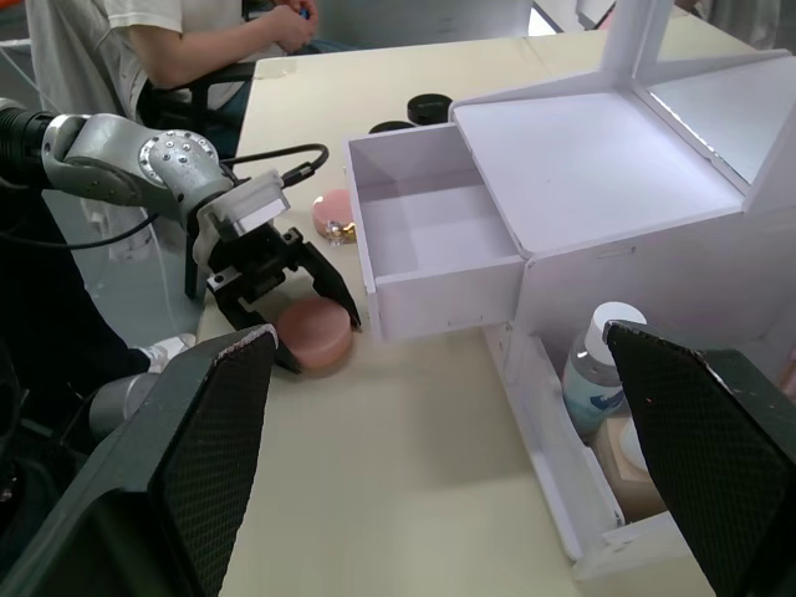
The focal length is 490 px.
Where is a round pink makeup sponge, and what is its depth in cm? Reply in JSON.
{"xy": [314, 326], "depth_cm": 35.4}
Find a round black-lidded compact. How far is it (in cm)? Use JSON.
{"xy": [429, 108], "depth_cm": 54.1}
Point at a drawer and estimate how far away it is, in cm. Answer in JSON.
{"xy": [445, 230], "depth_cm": 32.0}
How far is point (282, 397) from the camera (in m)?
0.33
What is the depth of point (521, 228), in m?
0.25
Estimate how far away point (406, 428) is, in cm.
31.1
